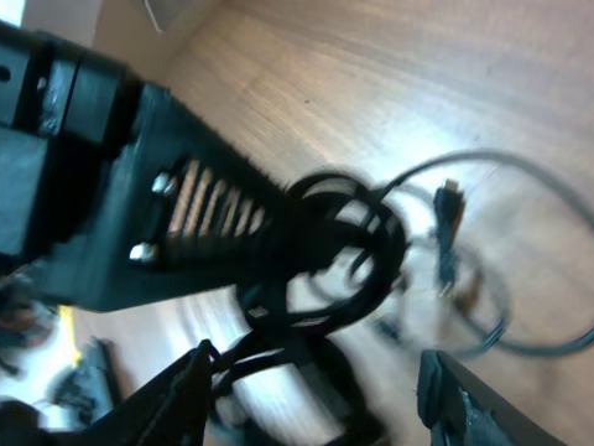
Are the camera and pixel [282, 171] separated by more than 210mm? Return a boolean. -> True
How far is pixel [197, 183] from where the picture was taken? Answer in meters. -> 0.118m
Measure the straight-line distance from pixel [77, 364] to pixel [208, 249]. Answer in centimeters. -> 47.8cm
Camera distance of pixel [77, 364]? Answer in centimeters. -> 50.5cm
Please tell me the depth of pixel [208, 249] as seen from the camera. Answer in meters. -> 0.127m
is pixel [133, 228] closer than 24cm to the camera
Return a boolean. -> True
